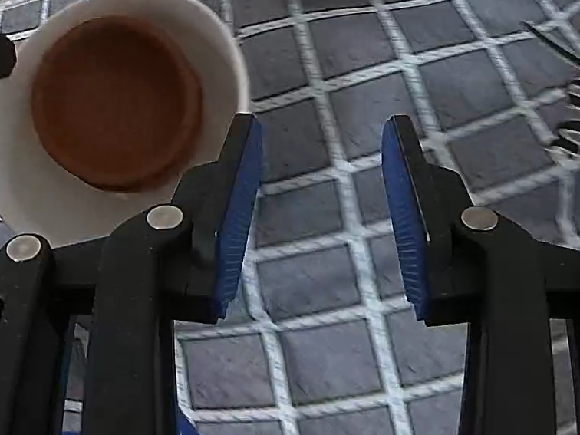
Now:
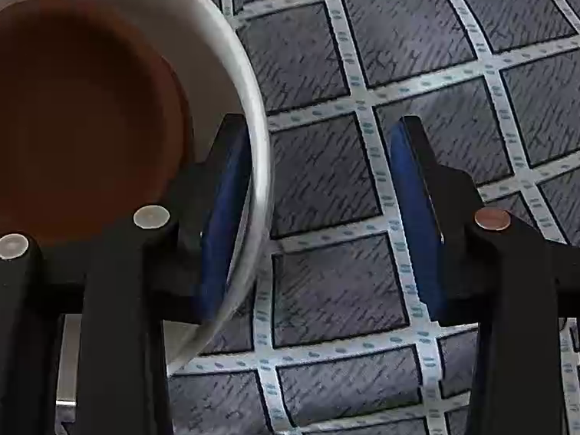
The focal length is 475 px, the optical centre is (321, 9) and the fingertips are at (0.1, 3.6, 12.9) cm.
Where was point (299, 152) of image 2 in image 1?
[276, 125]
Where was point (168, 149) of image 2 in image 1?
[186, 119]
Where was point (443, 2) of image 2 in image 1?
[378, 22]
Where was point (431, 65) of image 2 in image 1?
[366, 63]
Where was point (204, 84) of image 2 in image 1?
[214, 78]
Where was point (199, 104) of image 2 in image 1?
[210, 92]
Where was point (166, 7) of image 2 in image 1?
[191, 23]
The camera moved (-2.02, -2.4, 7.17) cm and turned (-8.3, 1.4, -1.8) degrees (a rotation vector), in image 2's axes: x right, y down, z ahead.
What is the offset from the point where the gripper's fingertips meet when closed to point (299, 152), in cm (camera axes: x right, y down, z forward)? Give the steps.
In image 1: (276, 125)
Lens distortion: small
Without the rotation = (276, 125) rotated by (8.3, -1.4, 1.8) degrees = (263, 53)
Shift in y = 53 - 152 = -99 px
Pixels from centre = 53 - 9 = 44 px
Depth = (focal length * move down - pixels from centre * move ahead) / shift = (475 * (-2.4) - 44 * 7.17) / (-99) = (-1140 - 315.48) / (-99) = -1455.48 / (-99) = 14.7 cm
Right of the camera ~ -0.7 cm
Down from the camera ~ 4.6 cm
From the fingertips = (right, down, depth) - fingertips = (-0.7, 4.6, 14.7) - (0.1, 3.6, 12.9) = (-0.8, 1.0, 1.8) cm
Between the fingers? maybe
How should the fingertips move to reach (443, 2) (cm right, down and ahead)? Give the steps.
In image 1: (378, 22)
Lens distortion: small
Without the rotation = (378, 22) rotated by (8.3, -1.4, 1.8) degrees = (367, -45)
Shift in x = 367 - 443 = -76 px
Pixels from centre = 367 - 321 = 46 px
Depth = (focal length * move right - pixels from centre * move ahead) / shift = (475 * (-2.02) - 46 * 7.17) / (-76) = (-959.5 - 329.82) / (-76) = -1289.32 / (-76) = 17.0 cm
Right of the camera = (x - centre x) * depth / focal length = (443 - 321) * 17.0 / 475 = 4.4 cm
Down from the camera = (y - centre y) * depth / focal length = (2 - 9) * 17.0 / 475 = -0.3 cm
From the fingertips = (right, down, depth) - fingertips = (4.4, -0.3, 17.0) - (0.1, 3.6, 12.9) = (4.3, -3.9, 4.1) cm
Between the fingers? no
